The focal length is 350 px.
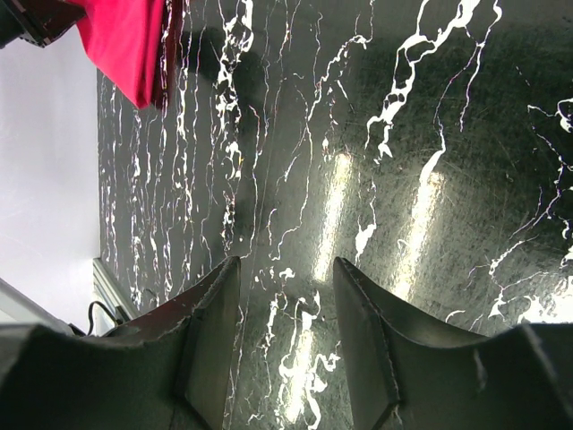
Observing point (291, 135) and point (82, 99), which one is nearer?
point (291, 135)

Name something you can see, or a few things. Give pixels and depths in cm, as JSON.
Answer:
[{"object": "pink t-shirt", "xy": [126, 46], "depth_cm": 52.2}]

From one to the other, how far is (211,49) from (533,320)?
0.397 metres

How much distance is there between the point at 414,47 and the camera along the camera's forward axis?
228 mm

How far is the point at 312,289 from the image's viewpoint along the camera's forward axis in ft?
1.064

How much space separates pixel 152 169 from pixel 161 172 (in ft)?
0.109

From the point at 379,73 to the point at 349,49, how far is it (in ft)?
0.112

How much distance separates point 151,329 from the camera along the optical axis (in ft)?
0.249

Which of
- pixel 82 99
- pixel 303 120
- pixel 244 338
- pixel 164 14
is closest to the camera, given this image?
pixel 303 120

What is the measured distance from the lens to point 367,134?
0.262 m

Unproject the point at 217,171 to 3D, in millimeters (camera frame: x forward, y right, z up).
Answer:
(422, -88, 57)

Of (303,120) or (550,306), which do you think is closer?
(550,306)

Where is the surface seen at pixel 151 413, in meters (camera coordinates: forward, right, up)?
(0.062, -0.025, -0.035)

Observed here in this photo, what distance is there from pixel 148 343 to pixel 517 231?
0.673ft

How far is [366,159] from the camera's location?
0.264 metres

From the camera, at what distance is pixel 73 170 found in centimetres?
81.5

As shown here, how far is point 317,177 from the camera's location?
0.304m

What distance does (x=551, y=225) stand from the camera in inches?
7.24
